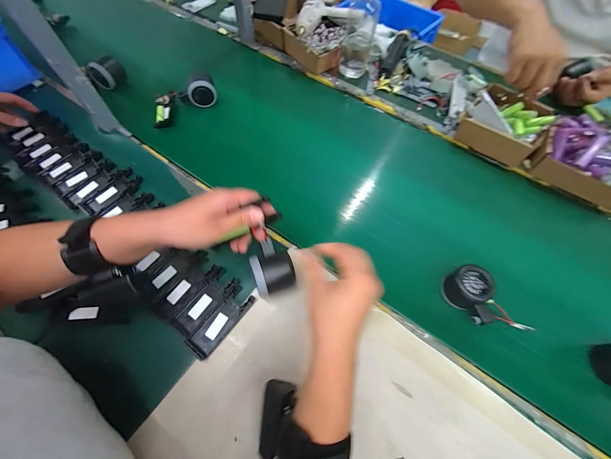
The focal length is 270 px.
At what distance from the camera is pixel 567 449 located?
32.8cm

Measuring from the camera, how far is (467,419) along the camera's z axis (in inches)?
13.19

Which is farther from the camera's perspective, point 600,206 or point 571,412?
point 600,206

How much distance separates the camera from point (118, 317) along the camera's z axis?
38.3 centimetres

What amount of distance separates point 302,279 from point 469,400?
0.888 feet

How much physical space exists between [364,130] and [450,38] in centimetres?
194.9

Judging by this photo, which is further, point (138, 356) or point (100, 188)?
point (100, 188)

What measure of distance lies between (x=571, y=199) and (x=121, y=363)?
833 millimetres

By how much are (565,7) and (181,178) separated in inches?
40.76

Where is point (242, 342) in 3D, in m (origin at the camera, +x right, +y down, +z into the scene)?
(-0.087, 0.158, 0.372)

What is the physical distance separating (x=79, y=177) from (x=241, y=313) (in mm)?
412

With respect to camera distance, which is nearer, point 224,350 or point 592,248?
point 224,350

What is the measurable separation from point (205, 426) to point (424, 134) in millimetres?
665

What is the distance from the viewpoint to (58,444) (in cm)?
19.5

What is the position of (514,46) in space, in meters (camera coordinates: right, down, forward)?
(0.407, -0.355, 0.520)

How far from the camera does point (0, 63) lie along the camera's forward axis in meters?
0.592

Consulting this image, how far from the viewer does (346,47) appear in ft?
2.219

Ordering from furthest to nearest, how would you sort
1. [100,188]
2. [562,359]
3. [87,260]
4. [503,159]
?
[503,159]
[100,188]
[562,359]
[87,260]

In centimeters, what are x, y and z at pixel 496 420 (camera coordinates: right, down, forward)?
(24.1, 24.1, 33.5)

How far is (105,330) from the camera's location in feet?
1.230

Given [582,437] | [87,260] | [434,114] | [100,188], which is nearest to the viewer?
[87,260]

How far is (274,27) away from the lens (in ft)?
2.316

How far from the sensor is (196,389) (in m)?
0.342
